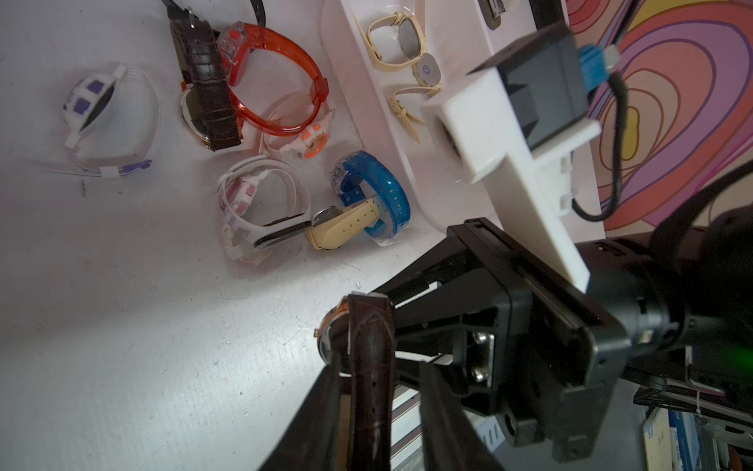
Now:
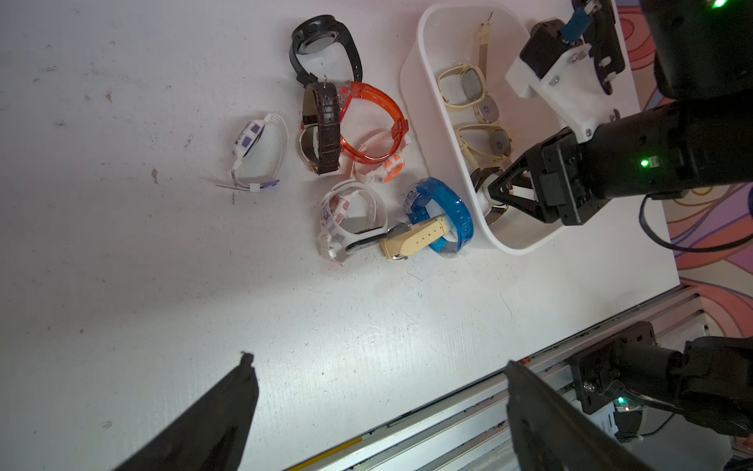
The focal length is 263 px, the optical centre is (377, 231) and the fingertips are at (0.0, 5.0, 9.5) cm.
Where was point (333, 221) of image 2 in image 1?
[232, 212]
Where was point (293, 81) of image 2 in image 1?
[164, 20]
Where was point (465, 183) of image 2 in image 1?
[399, 157]
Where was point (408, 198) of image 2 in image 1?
[336, 177]
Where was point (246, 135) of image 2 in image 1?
[79, 96]
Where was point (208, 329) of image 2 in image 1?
[62, 370]
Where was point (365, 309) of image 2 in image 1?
[291, 311]
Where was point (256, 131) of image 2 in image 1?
[98, 90]
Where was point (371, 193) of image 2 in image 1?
[288, 173]
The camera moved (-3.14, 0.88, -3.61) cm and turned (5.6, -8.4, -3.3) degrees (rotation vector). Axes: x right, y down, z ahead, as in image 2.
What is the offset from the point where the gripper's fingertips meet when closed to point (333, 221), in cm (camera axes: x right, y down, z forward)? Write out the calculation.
In image 1: (232, 212)
Lens distortion: small
Corrected for the turn = (232, 212) rotated by (-5.6, 8.4, 3.3) degrees = (280, 231)
Shift in x = 280 - 333 = -53 px
Pixels from centre = 280 - 377 = -97 px
Depth = (focal length × move right - pixels from centre × move ahead) / shift = (263 × (-3.14) - (-97) × (-3.61)) / (-53) = (-825.82 - 350.17) / (-53) = -1175.99 / (-53) = 22.2 cm
Right of the camera = (x - centre x) × depth / focal length = (333 - 377) × 22.2 / 263 = -3.7 cm
Down from the camera = (y - centre y) × depth / focal length = (221 - 231) × 22.2 / 263 = -0.8 cm
Offset = (right, down, depth) - fingertips = (-3.7, -0.8, 22.2) - (0.0, 5.0, 9.5) = (-3.7, -5.8, 12.7) cm
Between the fingers? no
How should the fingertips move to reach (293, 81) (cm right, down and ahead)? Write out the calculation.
In image 1: (164, 20)
Lens distortion: small
Corrected for the turn = (164, 20) rotated by (-5.6, 8.4, 3.3) degrees = (242, 67)
Shift in x = 242 - 293 = -51 px
Pixels from centre = 242 - 377 = -135 px
Depth = (focal length × move right - pixels from centre × move ahead) / shift = (263 × (-3.14) - (-135) × (-3.61)) / (-51) = (-825.82 - 487.35) / (-51) = -1313.17 / (-51) = 25.7 cm
Right of the camera ≈ -8.2 cm
Down from the camera ≈ -13.8 cm
Offset = (right, down, depth) - fingertips = (-8.2, -13.8, 25.7) - (0.0, 5.0, 9.5) = (-8.2, -18.8, 16.2) cm
Between the fingers? no
